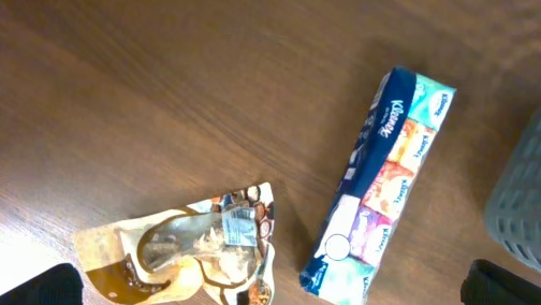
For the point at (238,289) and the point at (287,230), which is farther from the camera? The point at (287,230)
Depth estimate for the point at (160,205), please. 0.420 m
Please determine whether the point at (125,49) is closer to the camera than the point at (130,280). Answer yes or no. No
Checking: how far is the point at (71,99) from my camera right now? 0.435 m
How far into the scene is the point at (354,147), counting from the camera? 0.410 m
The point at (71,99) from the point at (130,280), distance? 0.229 m
